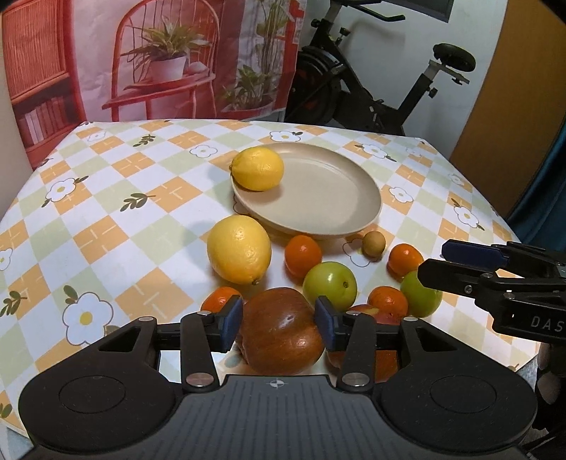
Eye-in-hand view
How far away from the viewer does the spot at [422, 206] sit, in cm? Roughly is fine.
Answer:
Approx. 38cm.
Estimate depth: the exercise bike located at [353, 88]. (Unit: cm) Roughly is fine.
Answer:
Approx. 114cm.
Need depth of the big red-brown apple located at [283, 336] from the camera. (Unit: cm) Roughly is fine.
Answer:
Approx. 15cm.
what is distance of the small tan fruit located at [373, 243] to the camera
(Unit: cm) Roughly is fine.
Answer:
Approx. 28cm.
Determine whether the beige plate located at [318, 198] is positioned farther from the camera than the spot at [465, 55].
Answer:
No.
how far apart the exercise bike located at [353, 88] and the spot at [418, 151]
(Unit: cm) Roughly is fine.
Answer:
Approx. 81cm.
